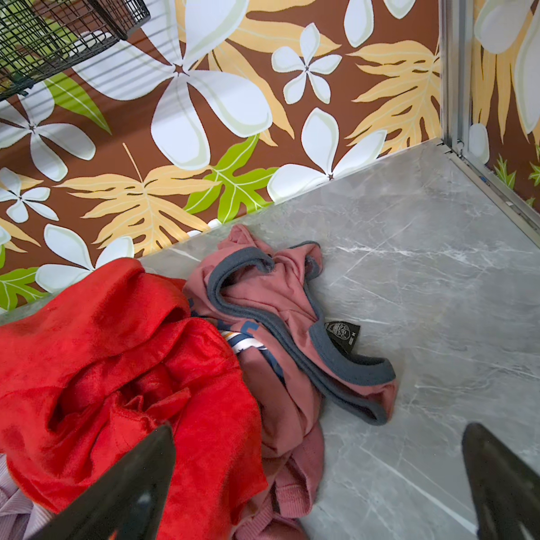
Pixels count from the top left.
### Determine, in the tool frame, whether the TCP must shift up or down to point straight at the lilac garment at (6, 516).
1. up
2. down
2. down

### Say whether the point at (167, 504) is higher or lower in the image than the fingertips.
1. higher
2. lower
2. lower

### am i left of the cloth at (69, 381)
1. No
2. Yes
1. No

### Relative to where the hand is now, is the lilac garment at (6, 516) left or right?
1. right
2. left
2. left

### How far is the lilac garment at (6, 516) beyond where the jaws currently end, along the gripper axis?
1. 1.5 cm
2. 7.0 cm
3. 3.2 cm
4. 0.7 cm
2. 7.0 cm

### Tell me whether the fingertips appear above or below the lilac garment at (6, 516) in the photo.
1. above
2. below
1. above

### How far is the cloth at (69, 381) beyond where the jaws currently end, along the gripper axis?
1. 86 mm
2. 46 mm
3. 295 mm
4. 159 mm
1. 86 mm

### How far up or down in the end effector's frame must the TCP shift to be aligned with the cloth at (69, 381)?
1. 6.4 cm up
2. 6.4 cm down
2. 6.4 cm down

